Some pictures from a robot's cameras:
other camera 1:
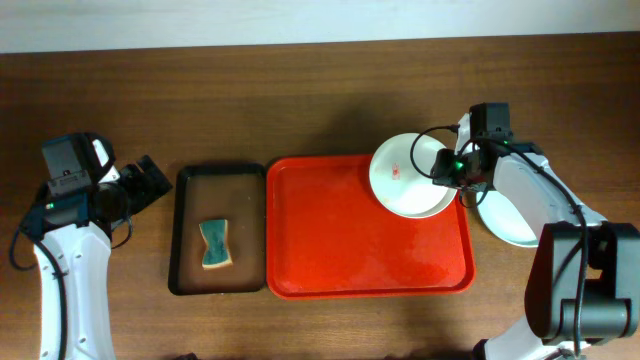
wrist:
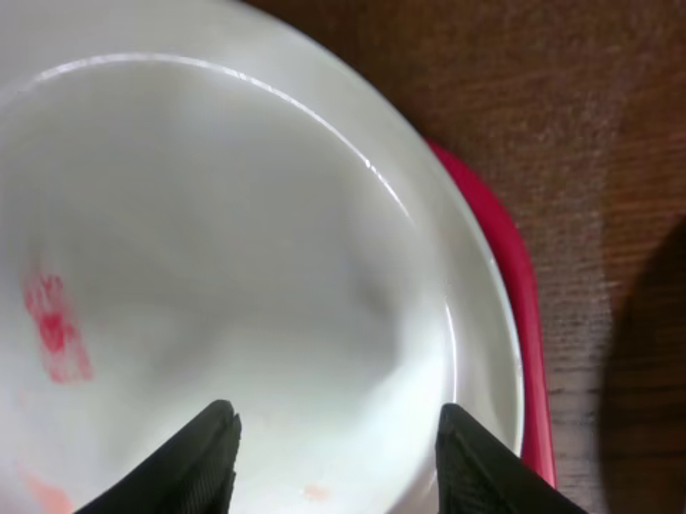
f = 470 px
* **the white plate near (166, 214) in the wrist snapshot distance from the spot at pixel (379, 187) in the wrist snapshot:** 5.7cm
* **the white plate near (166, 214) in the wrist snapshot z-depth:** 12.2cm
